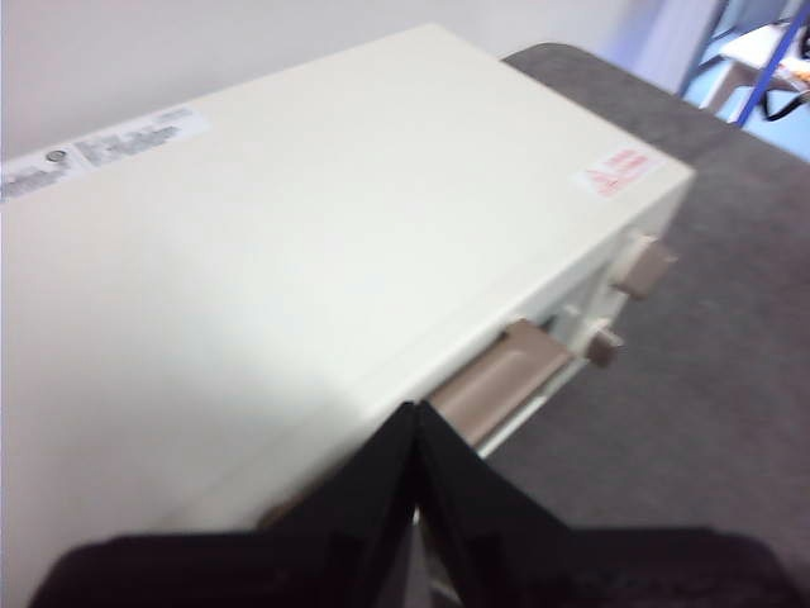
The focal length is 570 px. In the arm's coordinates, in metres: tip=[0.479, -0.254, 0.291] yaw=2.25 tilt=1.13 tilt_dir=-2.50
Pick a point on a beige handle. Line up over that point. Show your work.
Beige handle: pixel (505, 392)
Going straight down, the gripper lands at: (404, 554)
Offset right in the image: about 0.039 m
Offset up in the image: about 0.065 m
Image right, in the arm's axes = (cos(yaw), sin(yaw)) = (cos(2.25), sin(2.25)) = (-0.628, 0.778)
Image up, in the arm's axes = (-sin(yaw), cos(yaw)) = (-0.778, -0.628)
Move = offset right * image right + offset up * image up = 0.039 * (-0.628, 0.778) + 0.065 * (-0.778, -0.628) = (-0.075, -0.010) m
Goal = tip + move = (0.479, -0.254) + (-0.075, -0.010) = (0.404, -0.264) m
Distance to move = sqrt((-0.075)^2 + (-0.010)^2) = 0.076 m
Lined up before moving (within 0.02 m)? 0.076 >= 0.02, so no
